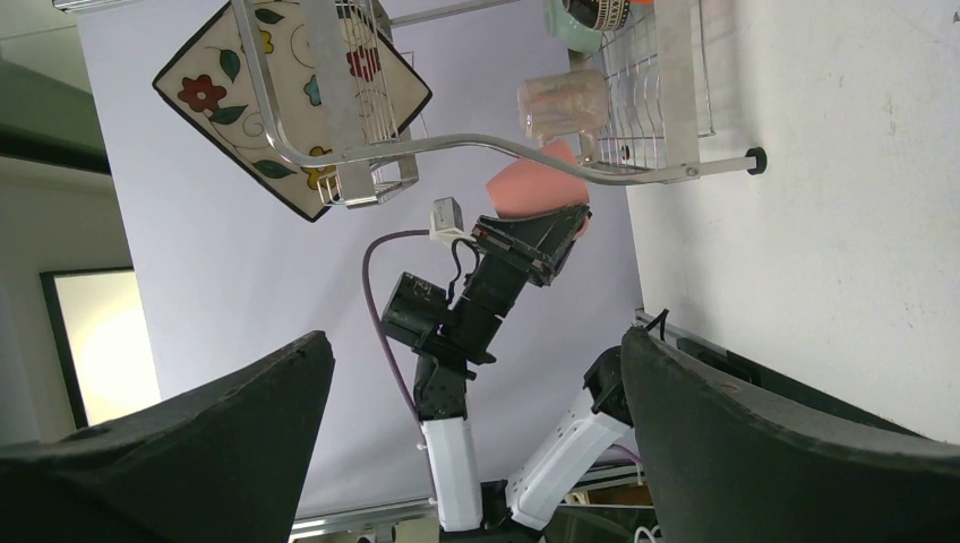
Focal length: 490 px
Tell me which way, left or right, the TCP should go for the dish rack at <665, 76>.
Right
Guess how far the dish rack at <665, 76> is from the lens.
41.2 cm
